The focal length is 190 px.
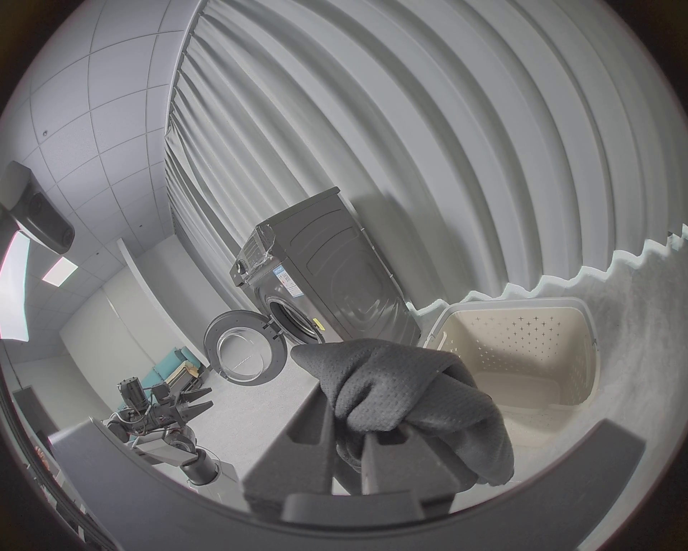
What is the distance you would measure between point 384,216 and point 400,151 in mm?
313

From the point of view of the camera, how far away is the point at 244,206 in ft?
4.604

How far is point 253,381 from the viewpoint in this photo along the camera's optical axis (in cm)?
87.4

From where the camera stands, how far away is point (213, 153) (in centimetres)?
118.6

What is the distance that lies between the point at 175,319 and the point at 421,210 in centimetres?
451.5

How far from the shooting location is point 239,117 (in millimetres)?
893

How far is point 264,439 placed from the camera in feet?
2.698

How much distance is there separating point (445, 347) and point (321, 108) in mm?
1115

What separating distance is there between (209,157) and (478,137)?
1.908 metres

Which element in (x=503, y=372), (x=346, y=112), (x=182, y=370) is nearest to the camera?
(x=503, y=372)

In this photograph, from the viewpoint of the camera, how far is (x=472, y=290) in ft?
2.952

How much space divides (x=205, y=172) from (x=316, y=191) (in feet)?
4.384

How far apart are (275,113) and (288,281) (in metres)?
0.983

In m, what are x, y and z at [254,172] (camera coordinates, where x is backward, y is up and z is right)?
(-1.133, 0.721, -0.631)

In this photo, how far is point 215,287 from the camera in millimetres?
3617

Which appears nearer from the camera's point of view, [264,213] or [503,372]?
[503,372]

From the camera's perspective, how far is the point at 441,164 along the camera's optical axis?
1.982 ft

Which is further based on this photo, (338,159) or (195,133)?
(195,133)

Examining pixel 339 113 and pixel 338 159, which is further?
pixel 338 159

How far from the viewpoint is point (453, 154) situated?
1.848 ft

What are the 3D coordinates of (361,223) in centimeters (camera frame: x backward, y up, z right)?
(-89.6, 25.0, 8.5)

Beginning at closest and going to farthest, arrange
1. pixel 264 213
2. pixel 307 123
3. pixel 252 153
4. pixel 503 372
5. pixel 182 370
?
pixel 503 372 < pixel 307 123 < pixel 252 153 < pixel 264 213 < pixel 182 370

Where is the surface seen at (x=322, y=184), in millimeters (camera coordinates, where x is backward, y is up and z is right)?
(-953, 492, -118)
